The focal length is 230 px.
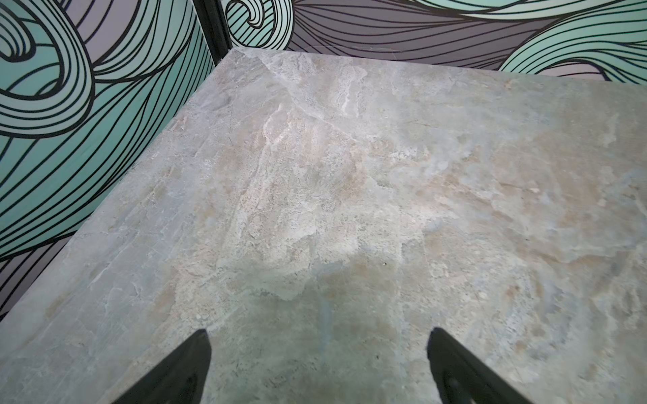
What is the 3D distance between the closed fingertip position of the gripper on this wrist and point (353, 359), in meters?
0.064

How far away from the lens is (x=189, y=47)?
1.142 feet

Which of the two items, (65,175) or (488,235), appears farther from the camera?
(65,175)

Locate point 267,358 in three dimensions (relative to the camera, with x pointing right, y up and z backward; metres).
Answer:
(-0.032, -0.088, -0.141)

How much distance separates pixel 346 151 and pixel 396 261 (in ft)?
0.390

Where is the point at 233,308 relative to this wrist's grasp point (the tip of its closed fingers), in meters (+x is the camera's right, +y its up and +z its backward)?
(-0.058, -0.015, -0.063)

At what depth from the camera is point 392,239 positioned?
18.4 centimetres

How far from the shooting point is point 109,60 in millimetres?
244

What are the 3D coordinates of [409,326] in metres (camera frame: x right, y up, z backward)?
(0.060, -0.074, -0.151)

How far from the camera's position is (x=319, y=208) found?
0.202 metres

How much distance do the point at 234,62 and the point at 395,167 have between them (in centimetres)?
28.9

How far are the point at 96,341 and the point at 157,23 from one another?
0.339m

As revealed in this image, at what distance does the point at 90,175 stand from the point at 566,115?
1.803 feet

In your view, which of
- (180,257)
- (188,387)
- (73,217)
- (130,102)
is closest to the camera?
(188,387)

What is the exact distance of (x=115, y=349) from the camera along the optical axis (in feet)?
0.473

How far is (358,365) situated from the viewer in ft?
0.456

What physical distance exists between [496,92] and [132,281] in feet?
1.437

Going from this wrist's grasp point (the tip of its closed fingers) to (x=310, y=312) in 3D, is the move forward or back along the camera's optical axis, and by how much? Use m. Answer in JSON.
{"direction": "forward", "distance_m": 0.061}

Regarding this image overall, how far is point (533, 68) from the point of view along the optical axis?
1.105 ft

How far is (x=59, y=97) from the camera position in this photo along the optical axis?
208mm

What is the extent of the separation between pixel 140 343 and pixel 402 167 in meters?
0.247

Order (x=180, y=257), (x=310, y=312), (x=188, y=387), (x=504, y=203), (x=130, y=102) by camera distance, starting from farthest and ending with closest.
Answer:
1. (x=130, y=102)
2. (x=504, y=203)
3. (x=180, y=257)
4. (x=310, y=312)
5. (x=188, y=387)

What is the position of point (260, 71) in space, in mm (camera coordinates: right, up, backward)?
(-85, 186, -330)

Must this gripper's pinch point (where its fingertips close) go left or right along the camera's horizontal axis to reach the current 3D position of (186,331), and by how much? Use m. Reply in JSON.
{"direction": "left", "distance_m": 0.086}

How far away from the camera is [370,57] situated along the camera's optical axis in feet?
1.206

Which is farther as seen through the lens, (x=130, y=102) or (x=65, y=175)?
(x=130, y=102)
